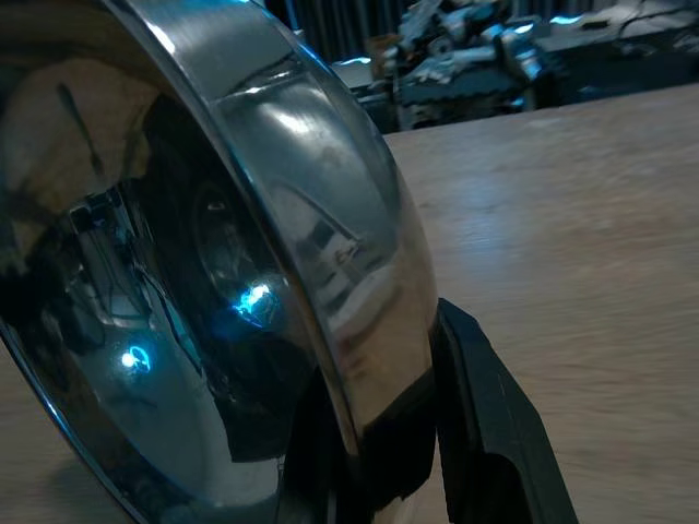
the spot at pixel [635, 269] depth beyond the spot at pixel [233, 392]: 44 millimetres
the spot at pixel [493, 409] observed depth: 67 millimetres
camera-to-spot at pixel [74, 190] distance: 149 millimetres
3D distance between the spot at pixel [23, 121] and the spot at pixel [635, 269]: 247 millimetres
